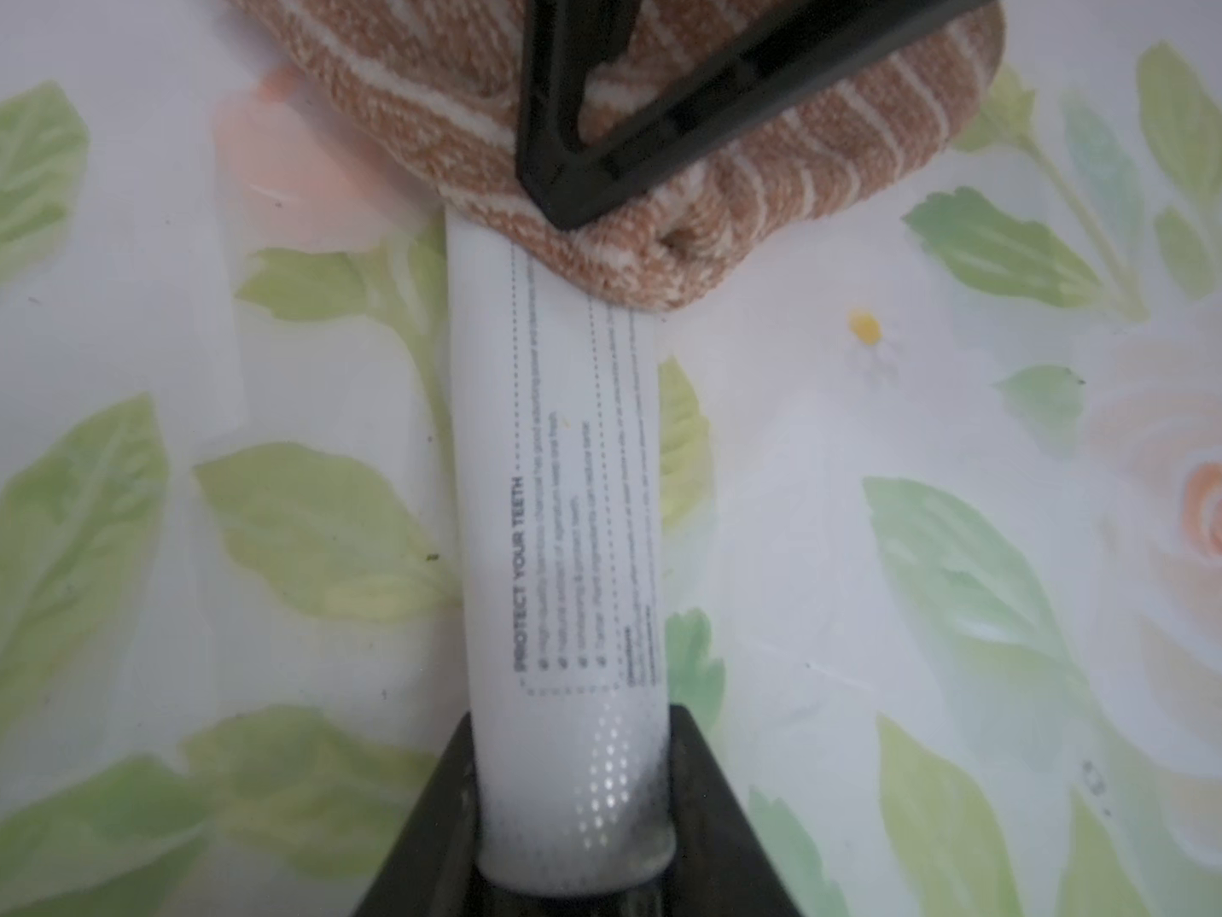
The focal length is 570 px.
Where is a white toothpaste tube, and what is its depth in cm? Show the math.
Pixel: (555, 403)
Edge pixels: (462, 556), (660, 549)
Size in the image = √((660 − 462)² + (556 − 549)²) = 198 px
Real size ≈ 3.2 cm
Depth = focal length × real size ÷ size in the image = 570 × 3.2 ÷ 198 = 9.2 cm
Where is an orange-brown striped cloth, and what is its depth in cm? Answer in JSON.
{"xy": [390, 8], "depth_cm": 10.6}
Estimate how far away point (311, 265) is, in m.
0.11
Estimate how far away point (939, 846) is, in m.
0.10
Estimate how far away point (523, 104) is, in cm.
9.3
